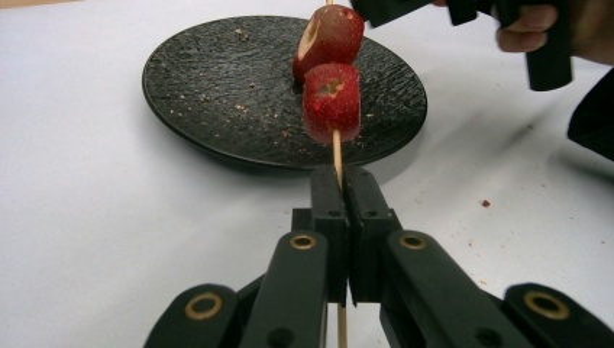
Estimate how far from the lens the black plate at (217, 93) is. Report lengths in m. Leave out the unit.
0.228
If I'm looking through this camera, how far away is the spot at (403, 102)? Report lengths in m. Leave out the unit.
0.241
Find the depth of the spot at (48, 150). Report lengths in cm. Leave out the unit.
18.7
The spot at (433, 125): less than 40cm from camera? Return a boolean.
True
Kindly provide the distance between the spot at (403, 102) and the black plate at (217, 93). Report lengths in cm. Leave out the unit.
13.9
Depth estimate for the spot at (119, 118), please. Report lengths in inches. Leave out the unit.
8.4
